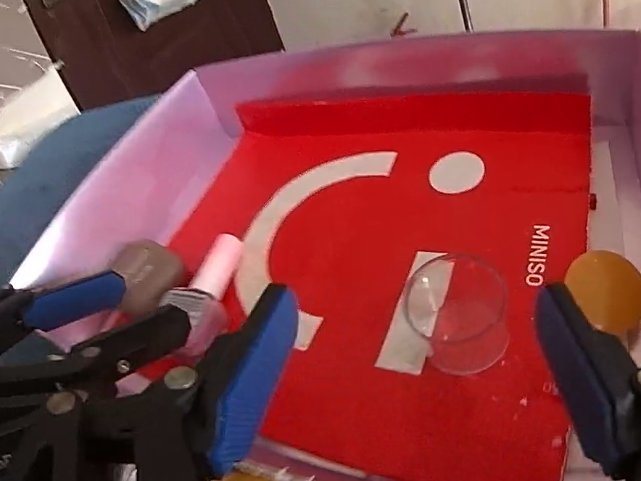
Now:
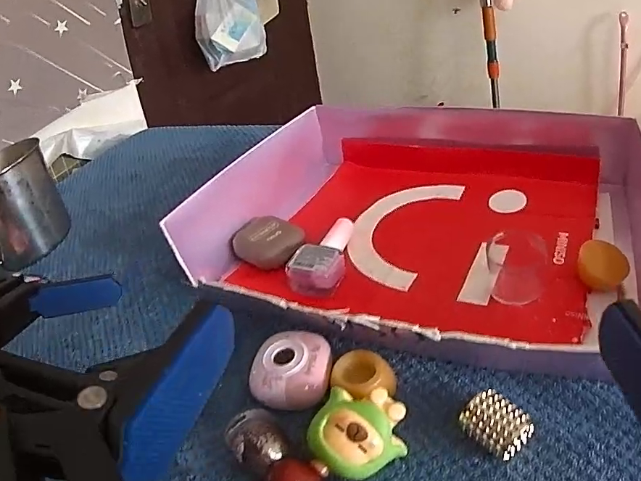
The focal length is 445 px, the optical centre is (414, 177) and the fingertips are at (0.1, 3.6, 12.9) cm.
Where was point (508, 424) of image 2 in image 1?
out of view
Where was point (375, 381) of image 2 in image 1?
out of view
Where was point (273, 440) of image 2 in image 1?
out of view
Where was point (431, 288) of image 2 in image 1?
[341, 344]
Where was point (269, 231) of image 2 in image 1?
[138, 267]
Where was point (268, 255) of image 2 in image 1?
[137, 304]
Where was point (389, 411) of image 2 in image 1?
out of view
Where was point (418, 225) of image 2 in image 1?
[330, 228]
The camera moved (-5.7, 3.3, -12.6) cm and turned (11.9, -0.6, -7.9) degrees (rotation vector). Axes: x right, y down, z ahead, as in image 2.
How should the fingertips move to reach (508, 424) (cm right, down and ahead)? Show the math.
In image 1: out of view, so can't triangulate
Estimated depth ≈ 18.2 cm
Right of the camera ≈ 4.4 cm
Down from the camera ≈ 11.5 cm
From the fingertips = (right, down, depth) − fingertips = (4.4, 11.5, 18.2) − (0.1, 3.6, 12.9) = (4.3, 7.9, 5.3) cm
Between the fingers? no
